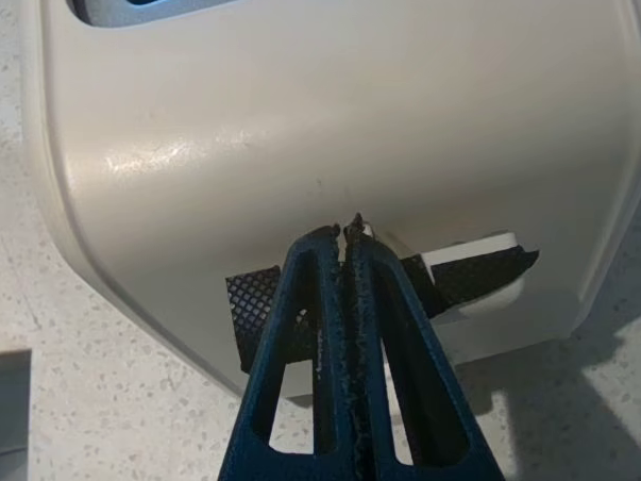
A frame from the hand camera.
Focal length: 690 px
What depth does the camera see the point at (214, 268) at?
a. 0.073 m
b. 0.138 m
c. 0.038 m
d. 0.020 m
b
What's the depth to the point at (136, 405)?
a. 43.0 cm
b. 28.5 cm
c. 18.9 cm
b
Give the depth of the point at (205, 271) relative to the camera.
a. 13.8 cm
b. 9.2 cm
a
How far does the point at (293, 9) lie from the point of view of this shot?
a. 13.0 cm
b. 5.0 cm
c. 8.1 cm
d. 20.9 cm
a
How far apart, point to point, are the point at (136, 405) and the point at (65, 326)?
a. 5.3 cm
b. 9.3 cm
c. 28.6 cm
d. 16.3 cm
a
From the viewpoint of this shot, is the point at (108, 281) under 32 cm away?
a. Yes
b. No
a
